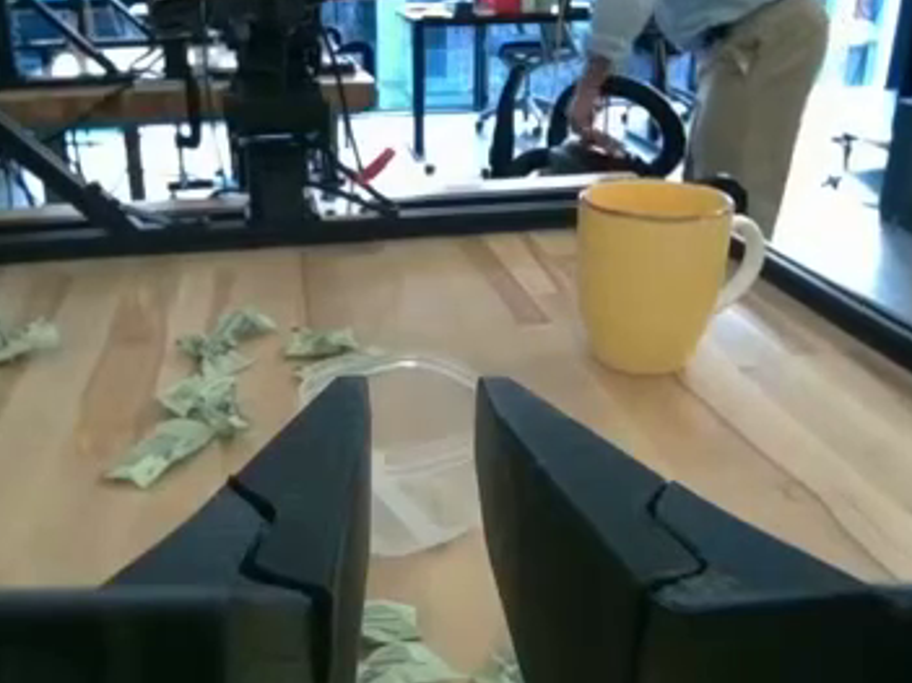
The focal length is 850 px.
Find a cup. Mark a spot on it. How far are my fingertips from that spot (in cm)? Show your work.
Where the fingertips would meet: at (438, 425), depth ≈ 10.9 cm
Cup: at (656, 227), depth ≈ 46.1 cm
Forward = object depth - fingertip depth = 46.1 - 10.9 = 35.2 cm
Right of the fingertips ≈ 15.3 cm
Down from the fingertips ≈ -4.8 cm
Total distance = √(forward² + right² + down²) = √(35.2² + 15.3² + (-4.8)²) = 38.7 cm
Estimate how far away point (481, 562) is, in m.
0.355
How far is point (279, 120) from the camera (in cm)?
70.9
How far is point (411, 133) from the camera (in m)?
4.186
